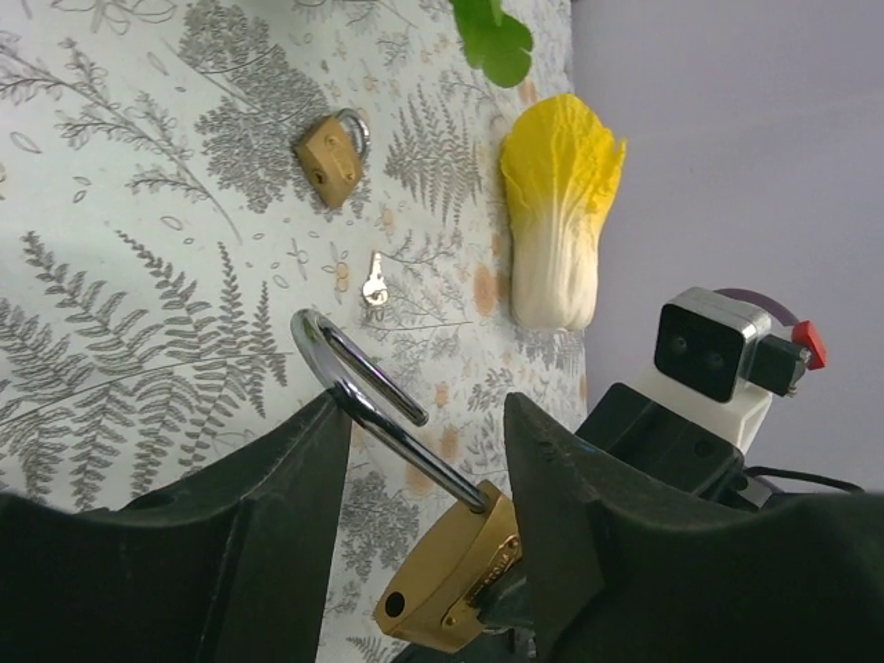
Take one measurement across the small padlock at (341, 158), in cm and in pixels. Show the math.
Physical size: about 3.5 cm
Opposite edges: (319, 125), (358, 182)
Size in pixels = sqrt((358 - 319)^2 + (182 - 125)^2) = 69 px
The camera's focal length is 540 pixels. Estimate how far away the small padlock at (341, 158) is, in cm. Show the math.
Distance from the camera = focal length * physical size / size in pixels = 540 * 3.5 / 69 = 27.4 cm
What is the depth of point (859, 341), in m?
0.672
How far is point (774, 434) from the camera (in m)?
0.715
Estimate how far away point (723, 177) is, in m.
0.743
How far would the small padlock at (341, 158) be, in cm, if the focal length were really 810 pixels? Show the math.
Distance from the camera = focal length * physical size / size in pixels = 810 * 3.5 / 69 = 41.1 cm
